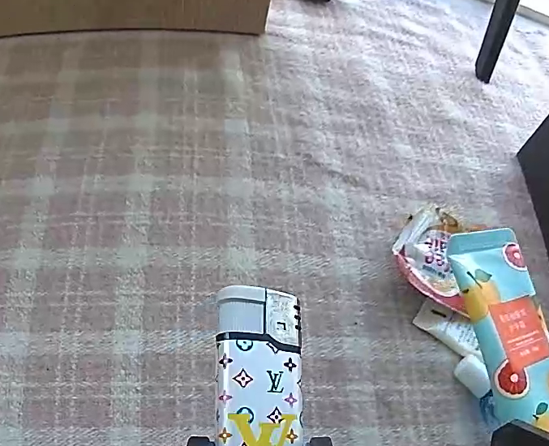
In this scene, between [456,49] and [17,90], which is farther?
[456,49]

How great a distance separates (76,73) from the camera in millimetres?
264

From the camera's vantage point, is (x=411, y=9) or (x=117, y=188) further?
(x=411, y=9)

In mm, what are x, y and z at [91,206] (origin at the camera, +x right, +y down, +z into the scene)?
(-84, -10, 219)

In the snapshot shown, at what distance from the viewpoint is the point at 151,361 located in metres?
0.187

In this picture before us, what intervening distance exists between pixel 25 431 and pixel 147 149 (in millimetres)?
145

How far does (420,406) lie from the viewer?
20.0 centimetres

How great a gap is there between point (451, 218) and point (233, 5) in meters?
0.182

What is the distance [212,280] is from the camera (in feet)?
0.695

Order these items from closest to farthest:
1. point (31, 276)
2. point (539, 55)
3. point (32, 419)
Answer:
point (32, 419)
point (31, 276)
point (539, 55)

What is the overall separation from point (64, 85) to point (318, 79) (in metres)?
0.149

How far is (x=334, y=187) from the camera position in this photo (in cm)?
25.4

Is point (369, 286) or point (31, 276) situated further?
point (369, 286)

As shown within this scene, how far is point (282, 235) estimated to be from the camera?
23.1cm

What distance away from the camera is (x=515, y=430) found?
12.8 cm

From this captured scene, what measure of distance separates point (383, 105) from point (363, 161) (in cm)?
5.3

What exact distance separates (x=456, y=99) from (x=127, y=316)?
0.848ft

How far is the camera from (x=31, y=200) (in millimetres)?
215

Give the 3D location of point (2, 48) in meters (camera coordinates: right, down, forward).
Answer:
(-0.167, -0.119, 0.268)

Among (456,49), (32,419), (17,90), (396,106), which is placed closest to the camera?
(32,419)

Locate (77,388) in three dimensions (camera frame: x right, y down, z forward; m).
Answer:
(-0.077, 0.062, 0.175)

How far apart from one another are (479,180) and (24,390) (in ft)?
0.875

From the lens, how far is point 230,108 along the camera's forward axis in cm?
26.9
